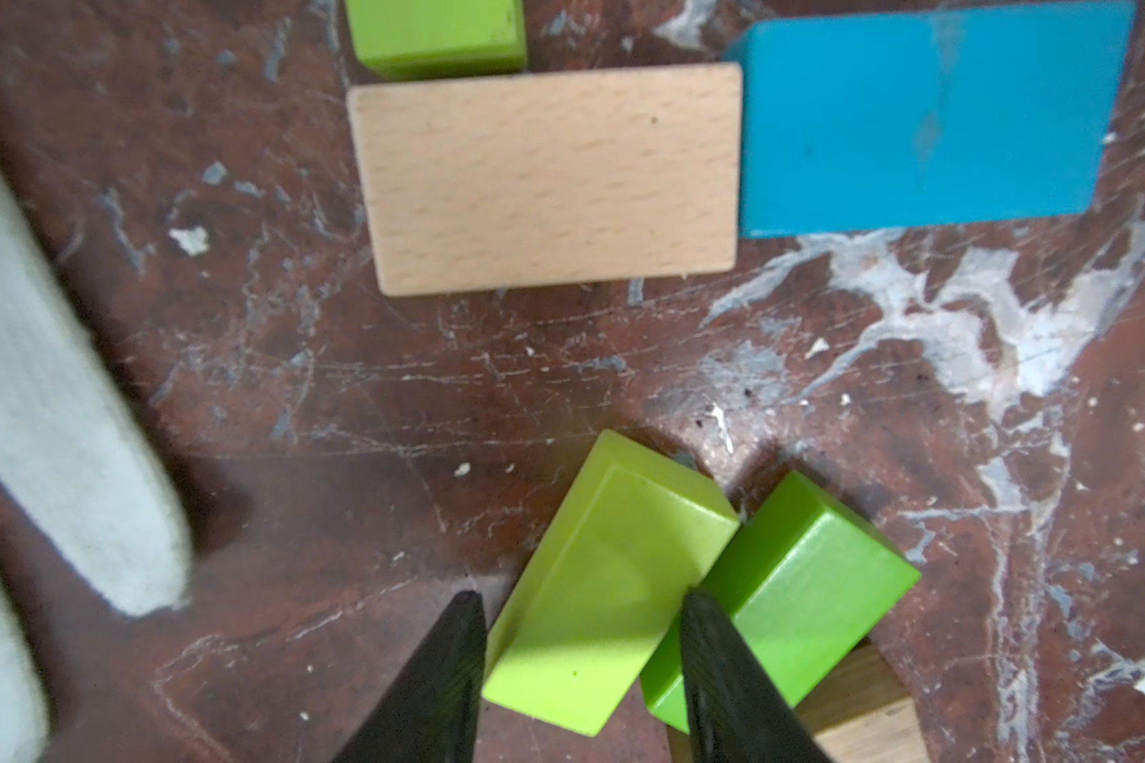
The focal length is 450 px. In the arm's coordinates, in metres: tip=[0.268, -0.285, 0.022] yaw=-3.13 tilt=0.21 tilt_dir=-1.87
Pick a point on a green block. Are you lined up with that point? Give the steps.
Green block: pixel (645, 520)
Going straight down, the gripper lands at: (582, 613)
Gap right in the picture ≈ 0.012 m
Gap up in the picture ≈ 0.022 m
Picture right, in the arm's axes = (cos(yaw), sin(yaw)) = (cos(-3.13), sin(-3.13)) = (-1.000, -0.012)
Picture up, in the arm's axes = (-sin(yaw), cos(yaw)) = (0.012, -1.000)
Move = gap right × picture right + gap up × picture up = 0.012 × (-1.000, -0.012) + 0.022 × (0.012, -1.000) = (-0.012, -0.022) m
Target = tip + move = (0.268, -0.285) + (-0.012, -0.022) = (0.256, -0.307) m
Distance to move = √((-0.012)² + (-0.022)²) = 0.025 m
Lined up (within 0.02 m)? 0.025 ≥ 0.02, so no
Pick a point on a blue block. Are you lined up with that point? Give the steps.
Blue block: pixel (914, 117)
Going straight down, the gripper lands at: (582, 613)
Gap right in the picture ≈ 0.053 m
Gap up in the picture ≈ 0.089 m
Picture right, in the arm's axes = (cos(yaw), sin(yaw)) = (cos(-3.13), sin(-3.13)) = (-1.000, -0.012)
Picture up, in the arm's axes = (-sin(yaw), cos(yaw)) = (0.012, -1.000)
Move = gap right × picture right + gap up × picture up = 0.053 × (-1.000, -0.012) + 0.089 × (0.012, -1.000) = (-0.052, -0.090) m
Target = tip + move = (0.268, -0.285) + (-0.052, -0.090) = (0.216, -0.375) m
Distance to move = √((-0.052)² + (-0.090)²) = 0.104 m
Lined up (within 0.02 m)? 0.104 ≥ 0.02, so no
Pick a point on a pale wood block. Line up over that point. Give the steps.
Pale wood block: pixel (569, 176)
Going straight down, the gripper lands at: (582, 613)
Gap right in the picture ≈ -0.002 m
Gap up in the picture ≈ 0.081 m
Picture right, in the arm's axes = (cos(yaw), sin(yaw)) = (cos(-3.13), sin(-3.13)) = (-1.000, -0.012)
Picture up, in the arm's axes = (-sin(yaw), cos(yaw)) = (0.012, -1.000)
Move = gap right × picture right + gap up × picture up = -0.002 × (-1.000, -0.012) + 0.081 × (0.012, -1.000) = (0.003, -0.081) m
Target = tip + move = (0.268, -0.285) + (0.003, -0.081) = (0.271, -0.366) m
Distance to move = √(0.003² + (-0.081)²) = 0.081 m
Lined up to begin with (within 0.02 m)? 0.081 ≥ 0.02, so no
